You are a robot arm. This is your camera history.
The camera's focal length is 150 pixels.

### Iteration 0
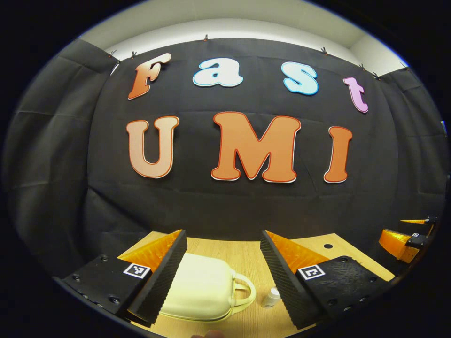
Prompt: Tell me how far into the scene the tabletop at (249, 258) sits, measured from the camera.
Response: 61.0 cm

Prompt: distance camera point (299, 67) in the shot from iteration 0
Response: 47.8 cm

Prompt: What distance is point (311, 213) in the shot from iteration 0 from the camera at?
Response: 66.3 cm


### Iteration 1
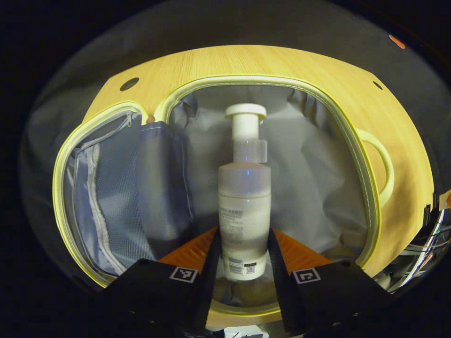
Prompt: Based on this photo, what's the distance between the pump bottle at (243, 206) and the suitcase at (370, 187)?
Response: 14.9 cm

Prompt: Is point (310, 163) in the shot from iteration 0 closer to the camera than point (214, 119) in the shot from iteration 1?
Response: no

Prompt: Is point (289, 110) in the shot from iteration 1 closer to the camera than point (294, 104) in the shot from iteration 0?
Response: yes

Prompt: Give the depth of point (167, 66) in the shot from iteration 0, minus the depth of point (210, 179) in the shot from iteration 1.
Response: 40.0 cm

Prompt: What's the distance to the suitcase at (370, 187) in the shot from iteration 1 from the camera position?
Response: 11.0 cm

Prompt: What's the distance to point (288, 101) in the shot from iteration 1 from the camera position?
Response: 18.4 cm

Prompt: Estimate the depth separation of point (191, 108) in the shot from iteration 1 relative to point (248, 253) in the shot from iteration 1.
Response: 8.3 cm

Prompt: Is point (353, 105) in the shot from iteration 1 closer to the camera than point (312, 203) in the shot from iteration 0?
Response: yes

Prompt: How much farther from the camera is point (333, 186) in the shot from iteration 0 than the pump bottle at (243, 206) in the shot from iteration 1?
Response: 51.4 cm

